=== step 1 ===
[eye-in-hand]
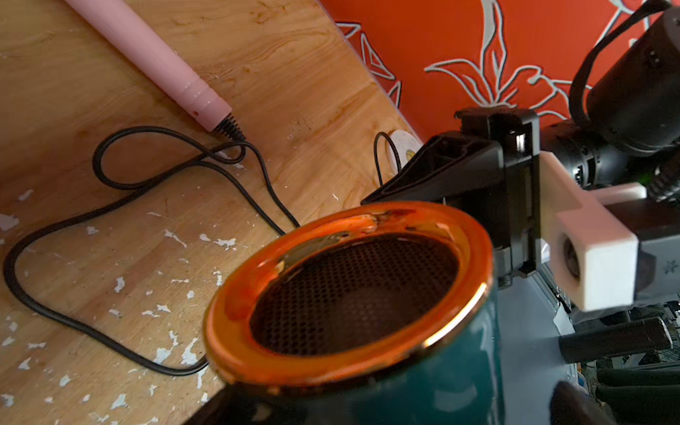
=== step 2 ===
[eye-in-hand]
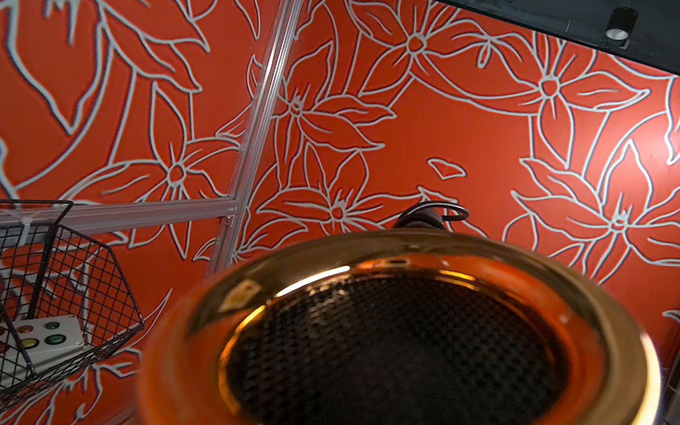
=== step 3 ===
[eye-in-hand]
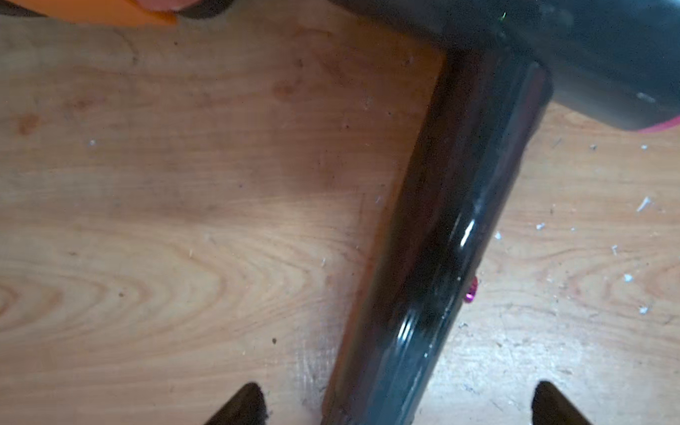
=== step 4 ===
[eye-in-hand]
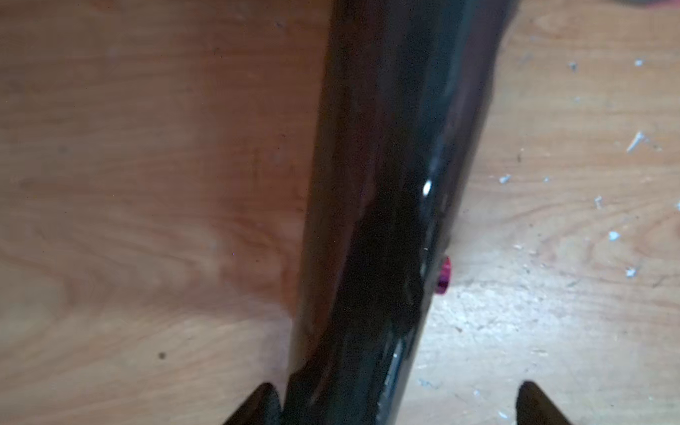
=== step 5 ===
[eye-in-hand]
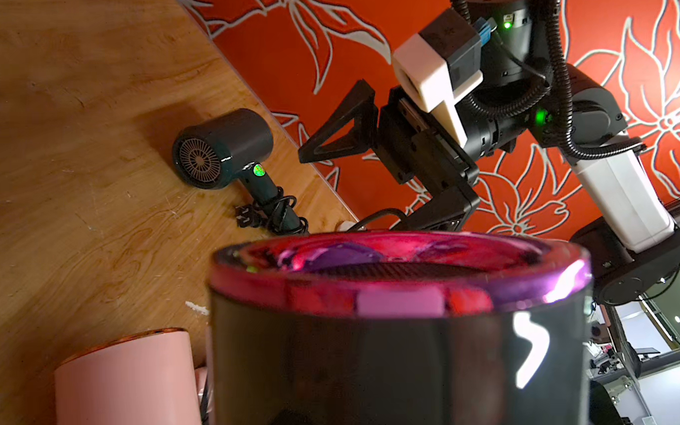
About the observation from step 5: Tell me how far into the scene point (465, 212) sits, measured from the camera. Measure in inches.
Looks like 9 inches.
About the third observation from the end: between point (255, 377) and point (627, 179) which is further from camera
Point (255, 377) is the farther one.
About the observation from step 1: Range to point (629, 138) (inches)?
The camera is 7 inches from point (629, 138).
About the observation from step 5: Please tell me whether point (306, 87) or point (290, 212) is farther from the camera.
point (306, 87)
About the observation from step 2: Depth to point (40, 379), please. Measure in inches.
The camera is 14 inches from point (40, 379).
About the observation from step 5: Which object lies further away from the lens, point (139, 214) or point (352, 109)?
That's point (139, 214).
